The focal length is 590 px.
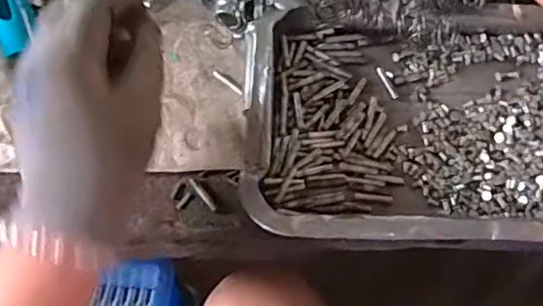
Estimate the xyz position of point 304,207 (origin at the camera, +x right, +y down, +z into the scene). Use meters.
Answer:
(0.022, 0.036, 0.392)

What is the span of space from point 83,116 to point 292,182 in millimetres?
143

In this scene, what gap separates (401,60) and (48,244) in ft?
0.912

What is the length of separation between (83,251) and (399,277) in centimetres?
76.6

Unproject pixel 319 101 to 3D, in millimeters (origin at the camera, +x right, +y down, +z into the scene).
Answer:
(35, -37, 428)

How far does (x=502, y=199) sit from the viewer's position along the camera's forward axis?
0.388m

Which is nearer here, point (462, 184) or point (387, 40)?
point (462, 184)

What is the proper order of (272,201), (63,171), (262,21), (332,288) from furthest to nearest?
(332,288), (262,21), (272,201), (63,171)

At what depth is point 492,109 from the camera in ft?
1.376

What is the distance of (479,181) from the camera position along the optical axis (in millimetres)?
396

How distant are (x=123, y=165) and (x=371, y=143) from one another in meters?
0.176

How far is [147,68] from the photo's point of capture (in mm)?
342

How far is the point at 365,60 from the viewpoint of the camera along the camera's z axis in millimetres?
443

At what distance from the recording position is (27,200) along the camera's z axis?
12.70 inches

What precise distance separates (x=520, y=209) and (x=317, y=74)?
170 millimetres

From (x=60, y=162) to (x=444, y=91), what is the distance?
10.68 inches

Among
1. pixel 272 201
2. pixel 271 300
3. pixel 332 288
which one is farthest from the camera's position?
pixel 332 288

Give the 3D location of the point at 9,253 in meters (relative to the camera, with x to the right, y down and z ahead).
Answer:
(-0.129, 0.050, 0.304)

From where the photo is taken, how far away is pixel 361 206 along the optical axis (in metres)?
0.396

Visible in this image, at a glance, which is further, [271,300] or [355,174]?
[271,300]

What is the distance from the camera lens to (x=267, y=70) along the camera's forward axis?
1.369 feet

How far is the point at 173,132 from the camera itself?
1.422 feet
